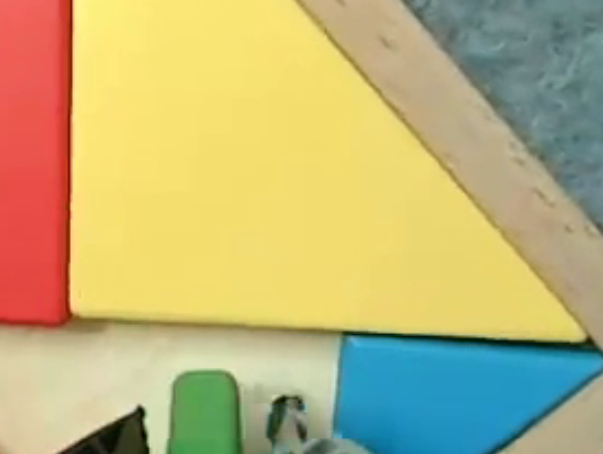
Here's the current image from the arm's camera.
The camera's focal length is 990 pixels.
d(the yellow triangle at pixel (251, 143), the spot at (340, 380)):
3.4 centimeters.
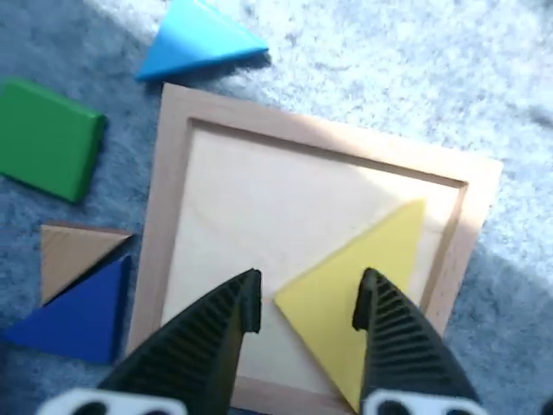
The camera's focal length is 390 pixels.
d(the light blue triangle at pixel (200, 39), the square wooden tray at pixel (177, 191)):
5.4 centimeters.
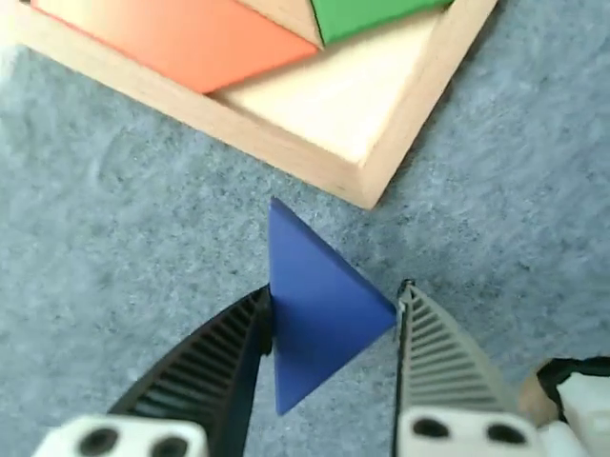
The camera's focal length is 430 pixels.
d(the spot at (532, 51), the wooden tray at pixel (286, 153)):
7.5 centimeters.
